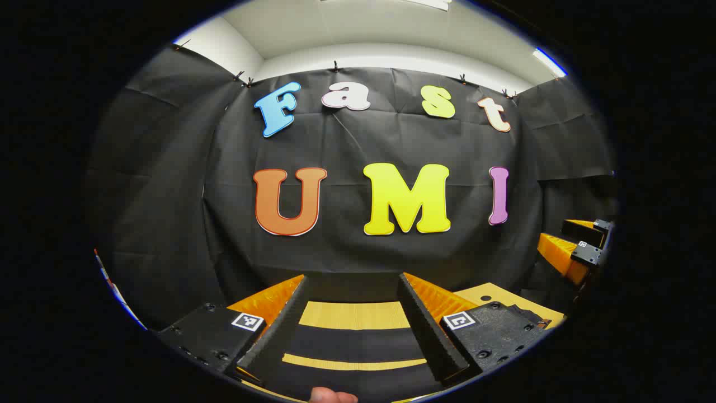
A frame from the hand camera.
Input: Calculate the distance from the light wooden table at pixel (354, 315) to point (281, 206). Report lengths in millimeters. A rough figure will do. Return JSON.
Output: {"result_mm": 567}
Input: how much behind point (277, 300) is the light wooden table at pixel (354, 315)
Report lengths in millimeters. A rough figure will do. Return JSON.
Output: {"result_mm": 462}
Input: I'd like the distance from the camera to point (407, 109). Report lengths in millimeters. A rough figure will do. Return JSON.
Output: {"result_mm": 710}
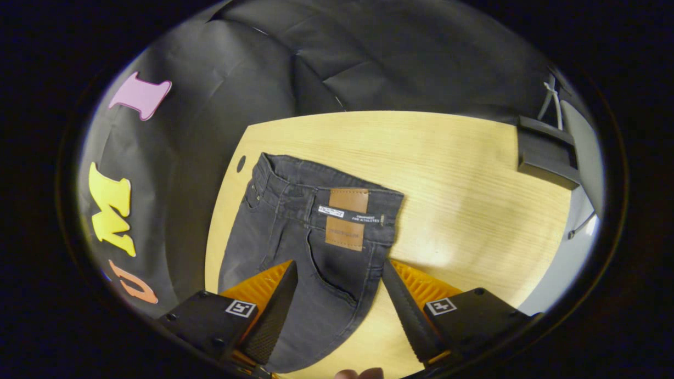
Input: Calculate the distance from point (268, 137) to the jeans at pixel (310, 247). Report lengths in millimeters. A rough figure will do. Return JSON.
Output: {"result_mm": 300}
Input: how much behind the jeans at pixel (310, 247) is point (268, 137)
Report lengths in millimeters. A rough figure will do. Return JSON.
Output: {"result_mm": 168}
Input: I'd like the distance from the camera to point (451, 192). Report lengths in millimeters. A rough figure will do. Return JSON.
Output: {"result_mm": 122}
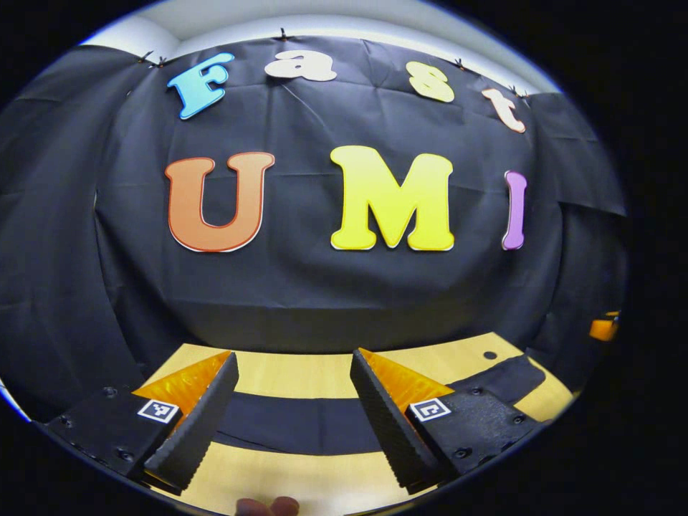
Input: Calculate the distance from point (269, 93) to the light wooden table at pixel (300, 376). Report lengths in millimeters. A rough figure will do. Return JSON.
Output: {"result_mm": 905}
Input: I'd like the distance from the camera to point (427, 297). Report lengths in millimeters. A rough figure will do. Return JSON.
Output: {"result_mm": 627}
